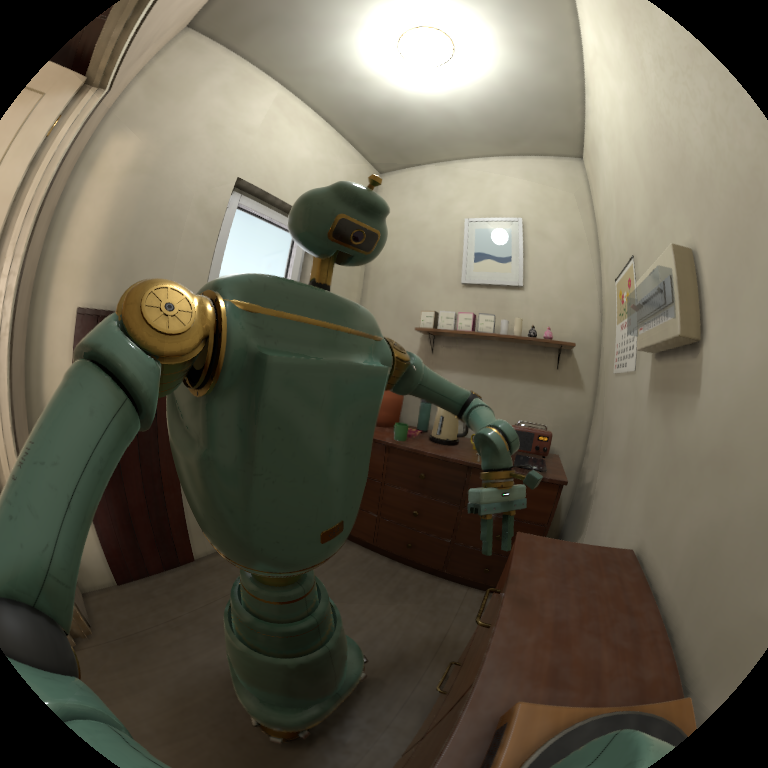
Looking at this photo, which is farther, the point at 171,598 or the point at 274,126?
the point at 274,126

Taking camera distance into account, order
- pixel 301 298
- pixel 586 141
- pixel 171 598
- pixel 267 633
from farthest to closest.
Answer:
1. pixel 586 141
2. pixel 171 598
3. pixel 267 633
4. pixel 301 298

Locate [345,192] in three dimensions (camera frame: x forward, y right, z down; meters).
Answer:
(0.319, -0.052, -0.261)

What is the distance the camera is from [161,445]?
978 mm

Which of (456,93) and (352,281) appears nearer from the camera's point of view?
(456,93)

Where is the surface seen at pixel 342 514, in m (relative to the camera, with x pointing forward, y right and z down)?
(0.436, -0.070, 0.220)

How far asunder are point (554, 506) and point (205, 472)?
4.478 ft

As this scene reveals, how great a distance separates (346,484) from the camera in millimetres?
445

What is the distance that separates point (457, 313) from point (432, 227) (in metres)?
0.72

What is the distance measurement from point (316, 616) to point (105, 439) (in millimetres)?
579

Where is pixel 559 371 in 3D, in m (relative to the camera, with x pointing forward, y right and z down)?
(1.484, 1.071, -0.076)

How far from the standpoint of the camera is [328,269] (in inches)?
16.11

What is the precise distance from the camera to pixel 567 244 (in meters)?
1.41

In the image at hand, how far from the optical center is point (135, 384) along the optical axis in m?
0.16

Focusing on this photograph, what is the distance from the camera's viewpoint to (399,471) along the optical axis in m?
1.46

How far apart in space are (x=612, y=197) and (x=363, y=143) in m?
1.84

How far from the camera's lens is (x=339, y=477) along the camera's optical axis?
421 millimetres

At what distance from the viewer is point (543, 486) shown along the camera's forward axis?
43.09 inches

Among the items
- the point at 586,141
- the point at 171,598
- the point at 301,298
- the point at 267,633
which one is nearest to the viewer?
the point at 301,298

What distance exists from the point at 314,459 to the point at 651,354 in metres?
1.06

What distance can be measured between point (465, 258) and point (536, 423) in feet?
3.85

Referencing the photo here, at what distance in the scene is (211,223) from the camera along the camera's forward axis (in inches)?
40.28
